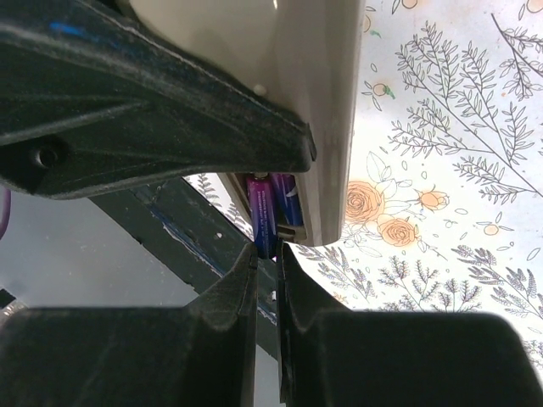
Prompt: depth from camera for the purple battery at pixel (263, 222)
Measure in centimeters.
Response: 12.8 cm

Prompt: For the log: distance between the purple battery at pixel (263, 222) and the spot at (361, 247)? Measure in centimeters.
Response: 18.2 cm

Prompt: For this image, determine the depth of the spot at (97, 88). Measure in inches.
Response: 2.6 in

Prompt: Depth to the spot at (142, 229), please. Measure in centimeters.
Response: 37.5 cm

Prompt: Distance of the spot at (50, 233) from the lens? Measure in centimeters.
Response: 44.9 cm

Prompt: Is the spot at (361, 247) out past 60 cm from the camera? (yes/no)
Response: no

